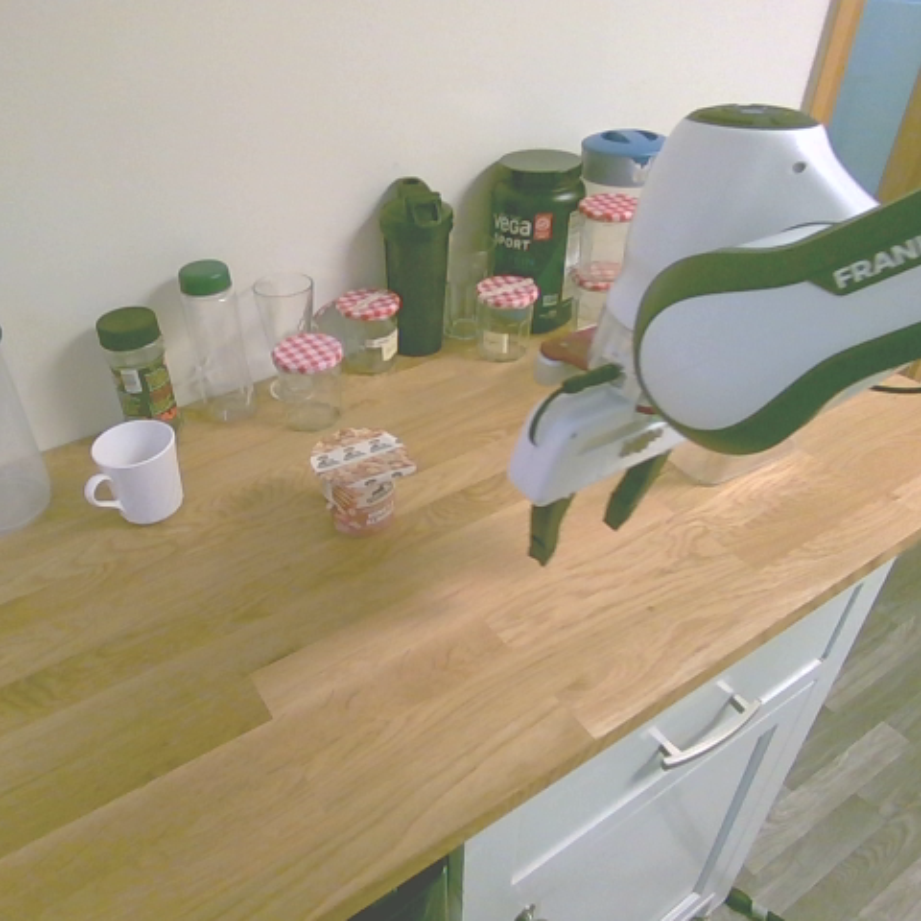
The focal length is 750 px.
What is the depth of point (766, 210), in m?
0.407
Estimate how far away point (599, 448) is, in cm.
52.3
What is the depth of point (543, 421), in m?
0.490
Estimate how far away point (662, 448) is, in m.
0.579
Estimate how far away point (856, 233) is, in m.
0.298
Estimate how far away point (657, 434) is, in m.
0.559
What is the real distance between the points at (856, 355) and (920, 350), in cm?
2.1
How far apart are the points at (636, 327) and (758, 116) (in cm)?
12.9
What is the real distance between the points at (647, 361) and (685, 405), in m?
0.030
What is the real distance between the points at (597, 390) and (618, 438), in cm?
4.8
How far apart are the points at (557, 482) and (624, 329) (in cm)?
11.2
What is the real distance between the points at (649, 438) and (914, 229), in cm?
28.3
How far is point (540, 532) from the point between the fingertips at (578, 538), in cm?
6.1
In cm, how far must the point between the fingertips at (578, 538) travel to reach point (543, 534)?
6.3
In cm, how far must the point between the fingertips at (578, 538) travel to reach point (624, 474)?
6.6
